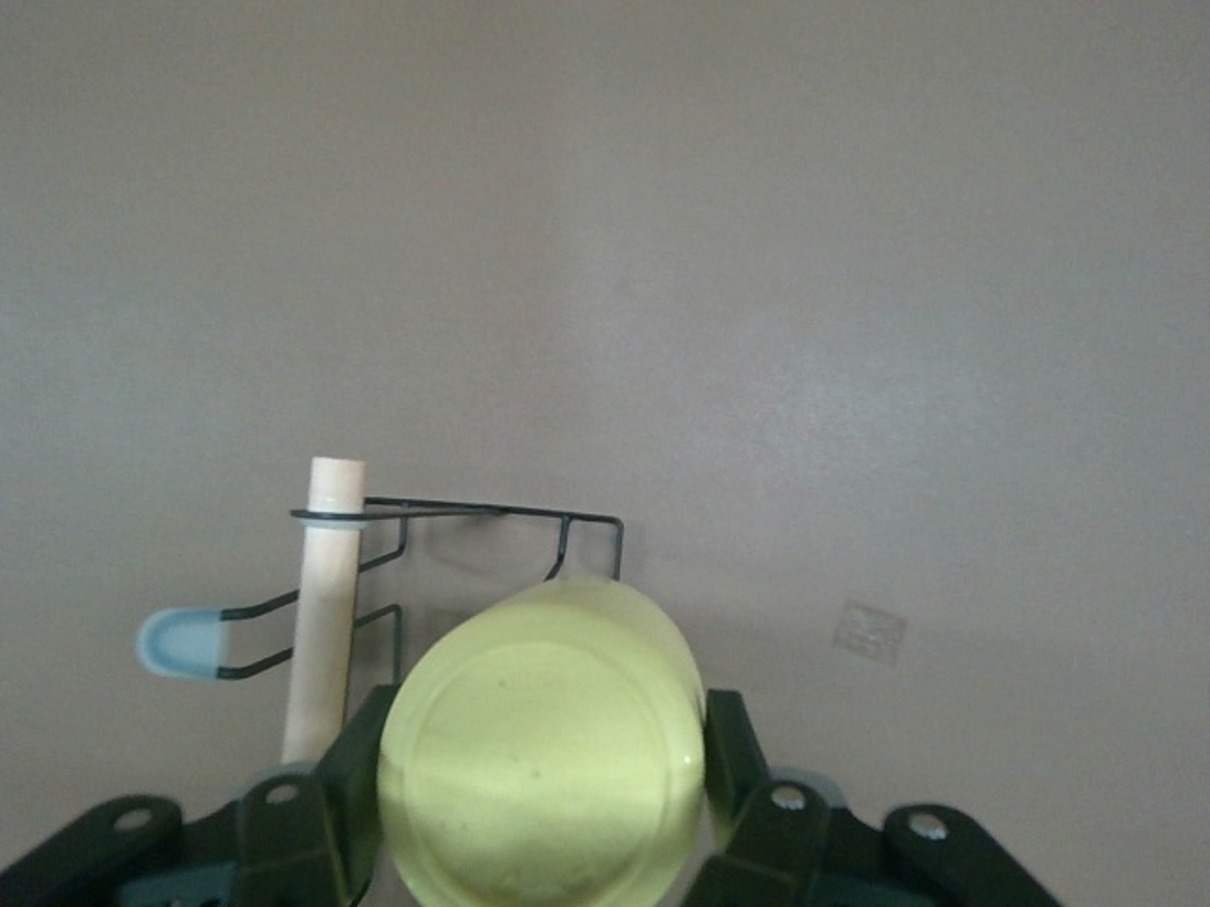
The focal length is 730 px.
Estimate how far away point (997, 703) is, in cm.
32.9
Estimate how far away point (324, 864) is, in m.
0.100
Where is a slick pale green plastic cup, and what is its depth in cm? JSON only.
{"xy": [539, 764], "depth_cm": 11.8}
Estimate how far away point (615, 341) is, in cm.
35.6
